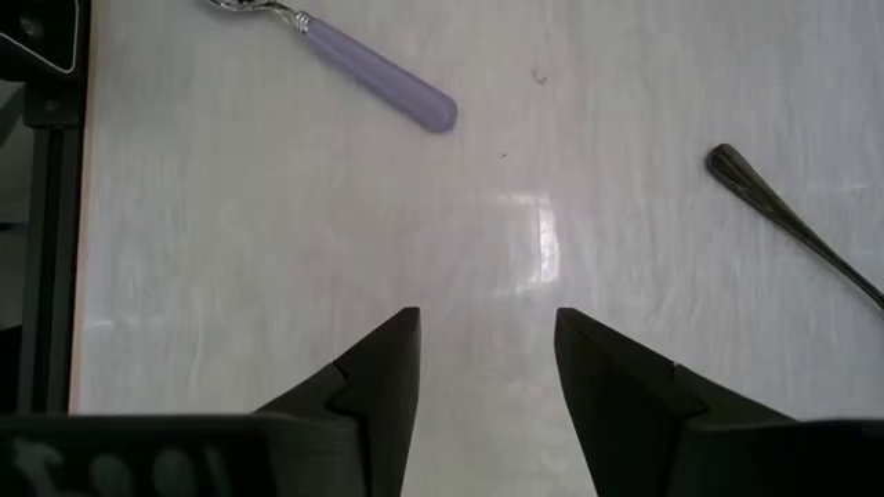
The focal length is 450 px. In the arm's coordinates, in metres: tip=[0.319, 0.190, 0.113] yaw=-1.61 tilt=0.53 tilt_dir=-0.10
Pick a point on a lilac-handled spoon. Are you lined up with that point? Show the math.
Lilac-handled spoon: pixel (428, 105)
Where the gripper would land: (464, 326)
Error right in the picture ≈ -0.018 m
Error up in the picture ≈ 0.110 m
Picture right, in the arm's axes = (cos(yaw), sin(yaw)) = (cos(-1.61), sin(-1.61)) = (-0.039, -0.999)
Picture up, in the arm's axes = (-sin(yaw), cos(yaw)) = (0.999, -0.039)
Move = error right × picture right + error up × picture up = -0.018 × (-0.039, -0.999) + 0.110 × (0.999, -0.039) = (0.111, 0.014) m
Goal = tip + move = (0.319, 0.190) + (0.111, 0.014) = (0.430, 0.204) m
Length of the move = √(0.111² + 0.014²) = 0.112 m
Lined up (within 0.02 m)? 0.112 ≥ 0.02, so no
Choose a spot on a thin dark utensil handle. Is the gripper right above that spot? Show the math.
Thin dark utensil handle: pixel (732, 170)
Where the gripper would land: (464, 326)
Error right in the picture ≈ 0.143 m
Error up in the picture ≈ 0.082 m
Picture right, in the arm's axes = (cos(yaw), sin(yaw)) = (cos(-1.61), sin(-1.61)) = (-0.039, -0.999)
Picture up, in the arm's axes = (-sin(yaw), cos(yaw)) = (0.999, -0.039)
Move = error right × picture right + error up × picture up = 0.143 × (-0.039, -0.999) + 0.082 × (0.999, -0.039) = (0.076, -0.146) m
Goal = tip + move = (0.319, 0.190) + (0.076, -0.146) = (0.395, 0.044) m
Length of the move = √(0.076² + (-0.146)²) = 0.165 m
Lined up (within 0.02 m)? 0.165 ≥ 0.02, so no
